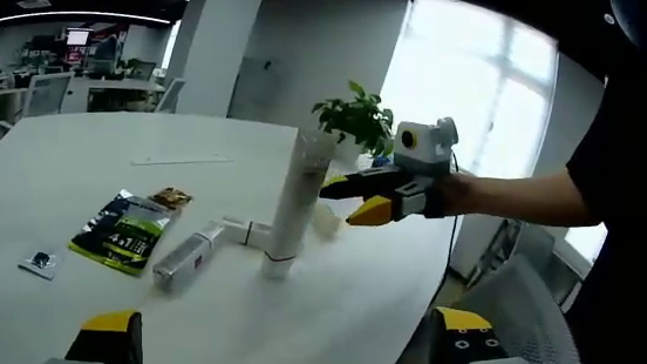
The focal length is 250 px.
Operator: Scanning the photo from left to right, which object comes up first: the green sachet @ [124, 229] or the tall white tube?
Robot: The green sachet
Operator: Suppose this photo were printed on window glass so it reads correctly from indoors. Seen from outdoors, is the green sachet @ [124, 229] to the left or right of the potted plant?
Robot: Right
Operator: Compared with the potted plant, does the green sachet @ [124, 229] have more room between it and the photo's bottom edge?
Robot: No
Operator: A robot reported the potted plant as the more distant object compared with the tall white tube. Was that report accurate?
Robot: Yes
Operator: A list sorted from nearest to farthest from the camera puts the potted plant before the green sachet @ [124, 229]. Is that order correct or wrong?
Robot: Wrong
